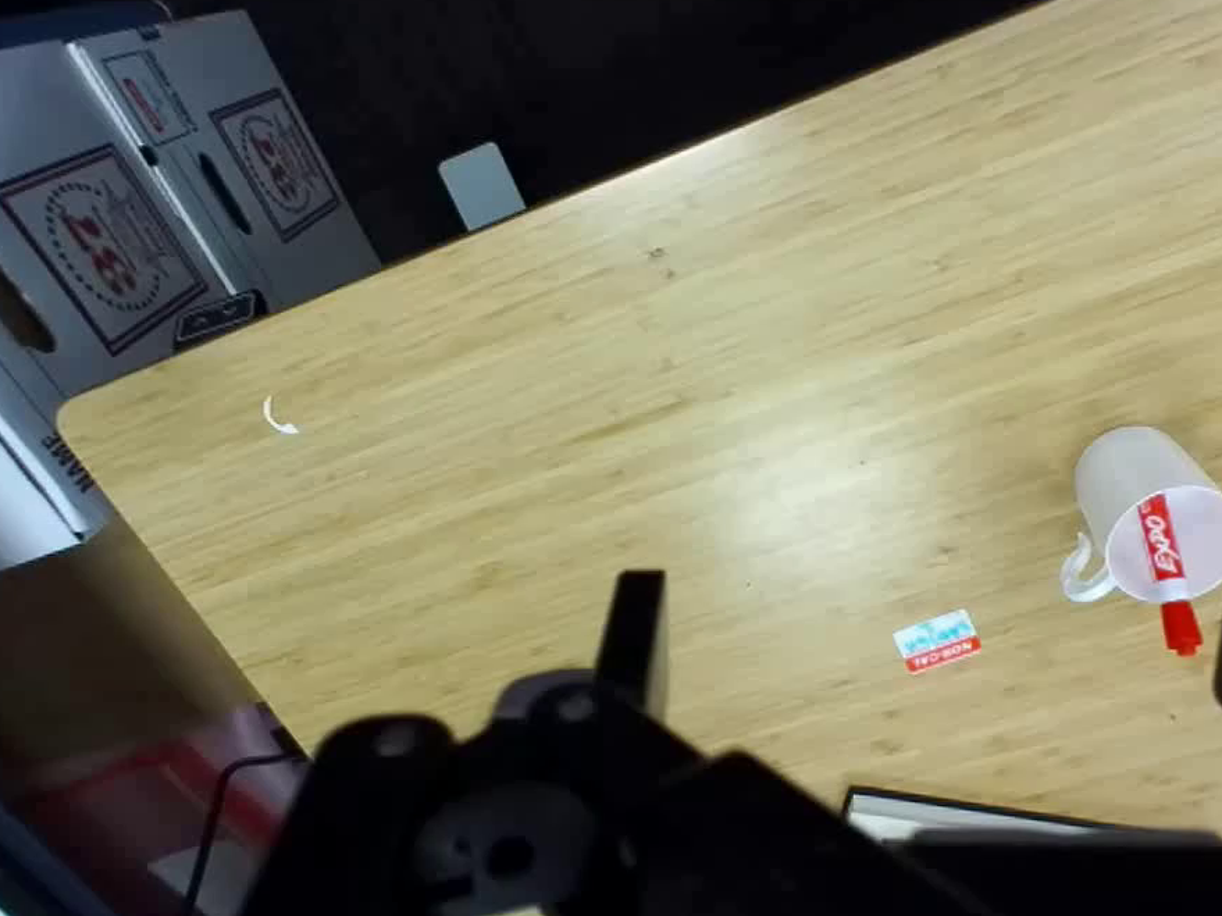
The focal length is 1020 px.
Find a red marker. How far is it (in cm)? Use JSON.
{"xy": [1151, 512], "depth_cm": 55.9}
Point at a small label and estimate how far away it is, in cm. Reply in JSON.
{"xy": [941, 641], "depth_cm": 68.7}
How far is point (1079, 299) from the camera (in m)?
0.567
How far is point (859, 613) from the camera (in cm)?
67.7
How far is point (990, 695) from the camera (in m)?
0.710
